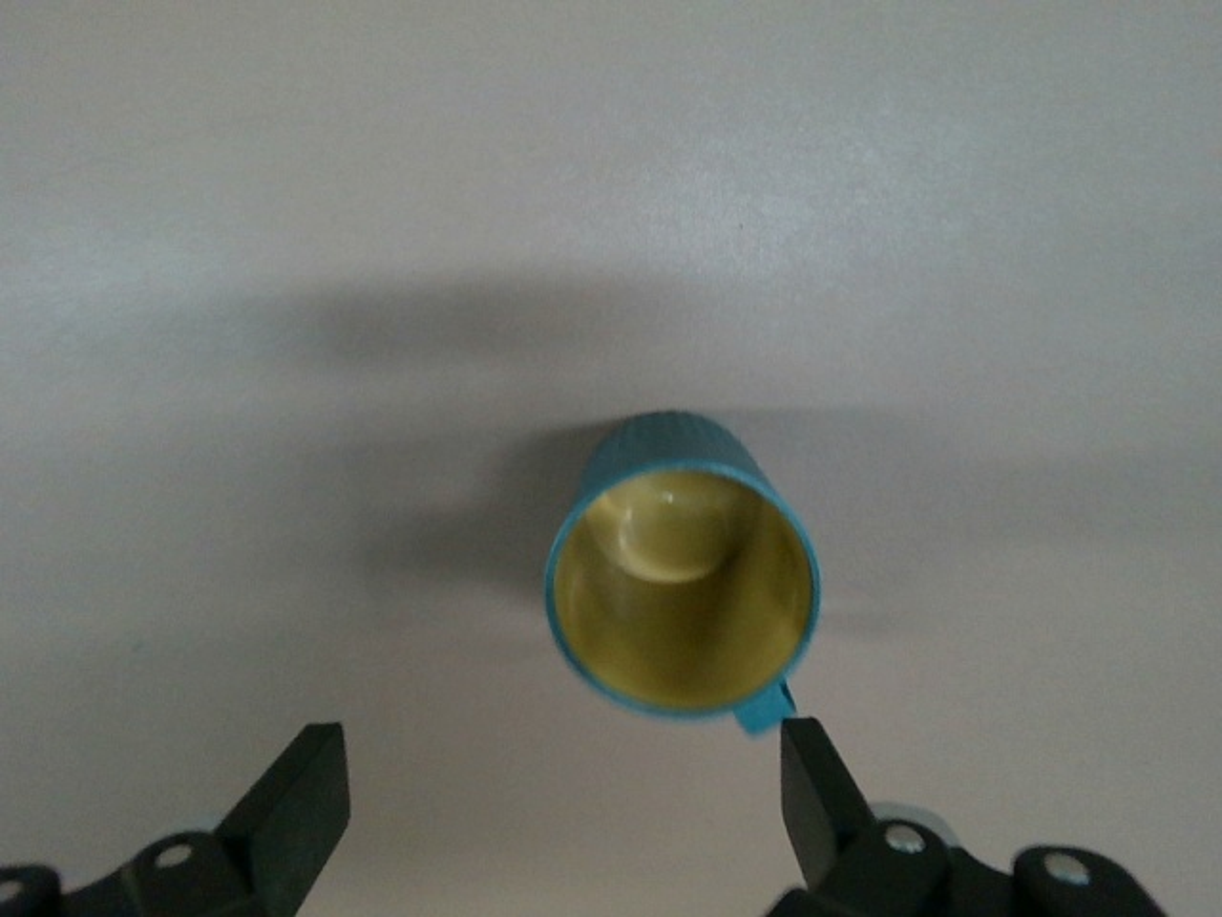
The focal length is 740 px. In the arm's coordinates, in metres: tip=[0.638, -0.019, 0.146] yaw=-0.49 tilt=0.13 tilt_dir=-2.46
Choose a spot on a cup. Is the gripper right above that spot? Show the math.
Cup: at (682, 581)
Spot straight below the gripper: (604, 520)
Error right in the picture ≈ 0.032 m
Error up in the picture ≈ -0.027 m
Picture right, in the arm's axes = (cos(yaw), sin(yaw)) = (cos(-0.49), sin(-0.49)) = (0.882, -0.471)
Picture up, in the arm's axes = (-sin(yaw), cos(yaw)) = (0.471, 0.882)
Move = error right × picture right + error up × picture up = 0.032 × (0.882, -0.471) + (-0.027) × (0.471, 0.882) = (0.016, -0.039) m
New position = tip + move = (0.638, -0.019) + (0.016, -0.039) = (0.654, -0.058) m
Length of the move = √(0.016² + (-0.039)²) = 0.042 m
Lined up (within 0.02 m)? 0.042 ≥ 0.02, so no
